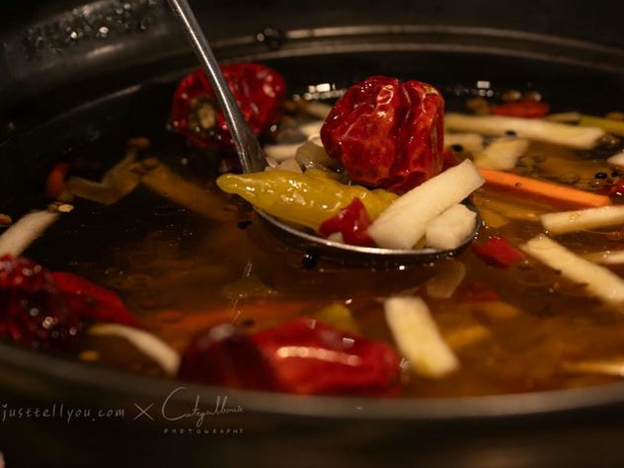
To pick up the yellow pickled chili pepper @ column 303, row 195, how wide is it across, in inches?
Answer:
~0.5 in
How long is the dried red chili pepper @ column 291, row 361 at its longest point, in inches?
Answer:
~1.9 in
distance camera the dried red chili pepper @ column 291, row 361
I need it in inches.
Answer:
~14.5 in
Looking at this picture, how long is the yellow pickled chili pepper @ column 303, row 195, in inches?
Answer:
~1.9 in
